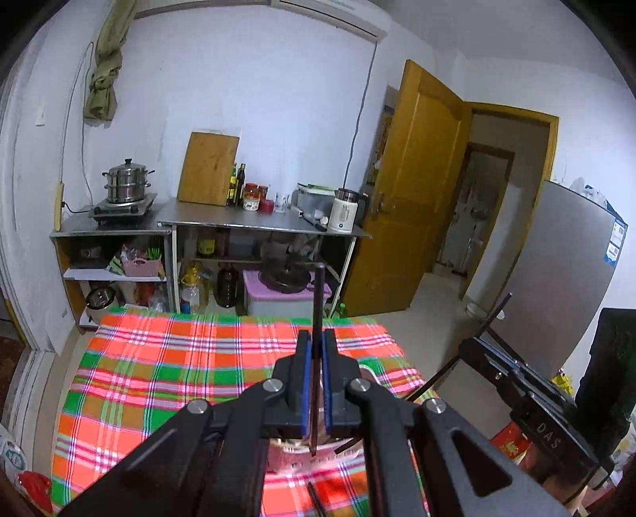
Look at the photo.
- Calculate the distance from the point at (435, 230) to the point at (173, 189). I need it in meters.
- 2.007 meters.
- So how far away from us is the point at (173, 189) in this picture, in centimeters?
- 129.5 centimeters.
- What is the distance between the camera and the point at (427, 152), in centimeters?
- 143.9 centimeters.
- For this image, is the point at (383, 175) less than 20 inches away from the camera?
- No.
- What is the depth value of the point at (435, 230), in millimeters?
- 1871 millimeters.
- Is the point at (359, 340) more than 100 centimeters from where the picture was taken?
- No.
